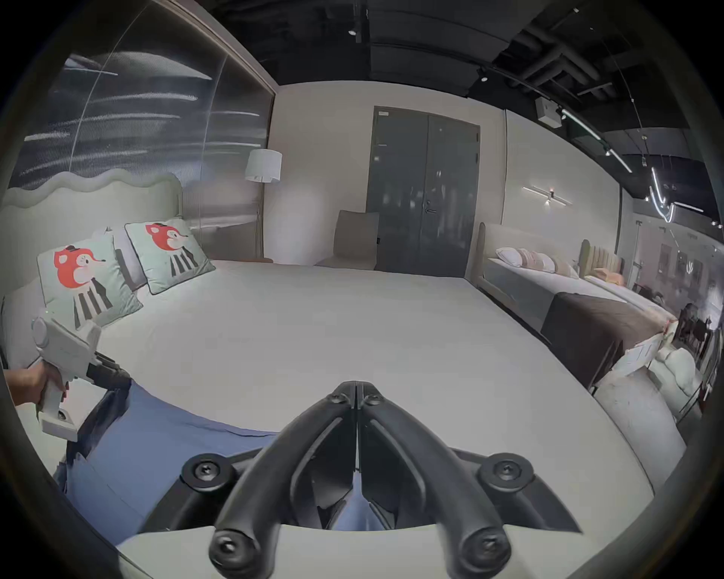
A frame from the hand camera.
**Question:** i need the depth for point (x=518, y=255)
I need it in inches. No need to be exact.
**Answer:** About 83 in.

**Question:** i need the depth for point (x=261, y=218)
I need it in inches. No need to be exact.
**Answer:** About 99 in.

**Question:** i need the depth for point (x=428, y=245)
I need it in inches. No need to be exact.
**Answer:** About 106 in.

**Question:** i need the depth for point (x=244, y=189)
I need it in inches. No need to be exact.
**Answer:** About 80 in.

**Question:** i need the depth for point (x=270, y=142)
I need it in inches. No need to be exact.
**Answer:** About 88 in.

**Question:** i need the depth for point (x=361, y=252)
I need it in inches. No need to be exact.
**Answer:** About 71 in.

